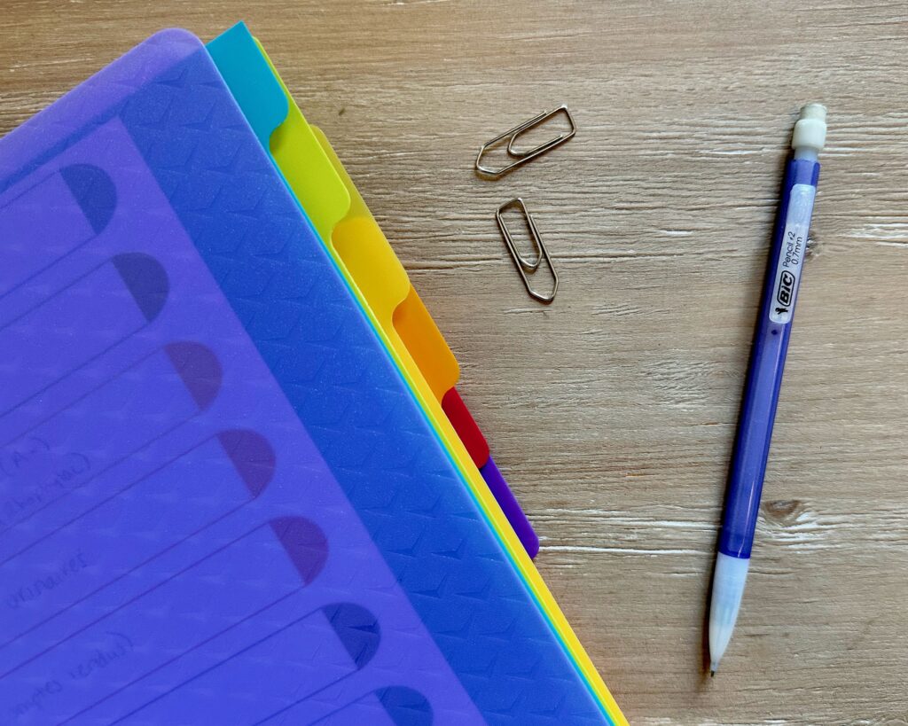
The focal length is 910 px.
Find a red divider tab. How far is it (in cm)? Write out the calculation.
Position in the image: (465, 427)
Edge pixels: (448, 391), (485, 464)
Size in the image = sqrt((485 - 448)^2 + (464 - 391)^2) = 82 px
Physical size: about 2.1 cm
Depth = focal length * physical size / size in the image = 910 * 2.1 / 82 = 23.3 cm
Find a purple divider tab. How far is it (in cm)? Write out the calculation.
Position in the image: (511, 507)
Edge pixels: (486, 462), (536, 553)
Size in the image = sqrt((536 - 486)^2 + (553 - 462)^2) = 104 px
Physical size: about 2.6 cm
Depth = focal length * physical size / size in the image = 910 * 2.6 / 104 = 22.8 cm
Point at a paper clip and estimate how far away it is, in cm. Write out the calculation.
Position in the image: (522, 260)
Edge pixels: (507, 201), (549, 303)
Size in the image = sqrt((549 - 507)^2 + (303 - 201)^2) = 110 px
Physical size: about 2.8 cm
Depth = focal length * physical size / size in the image = 910 * 2.8 / 110 = 23.2 cm
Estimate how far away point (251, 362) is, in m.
0.205
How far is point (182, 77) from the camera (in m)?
0.206
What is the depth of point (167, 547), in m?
0.206
